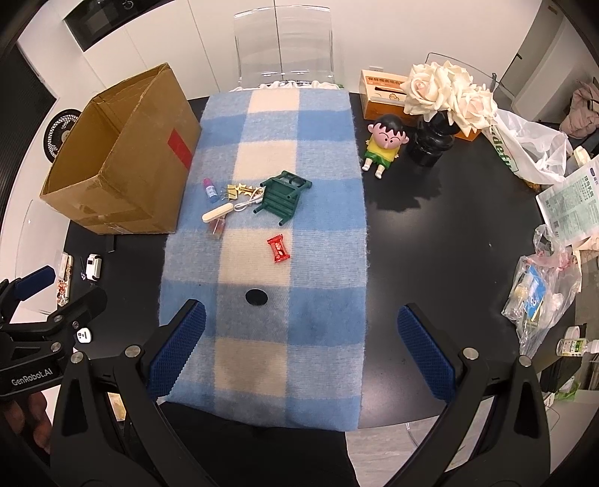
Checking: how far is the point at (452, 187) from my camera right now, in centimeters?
Depth: 44 cm.
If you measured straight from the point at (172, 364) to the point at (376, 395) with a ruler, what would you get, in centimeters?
About 39 cm, straight-line.
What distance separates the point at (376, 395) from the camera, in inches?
It's about 13 in away.
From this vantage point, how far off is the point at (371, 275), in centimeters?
Roughly 39 cm from the viewpoint.
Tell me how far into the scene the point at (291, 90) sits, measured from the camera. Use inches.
Approximately 21 in.
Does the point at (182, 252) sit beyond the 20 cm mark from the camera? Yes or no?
yes
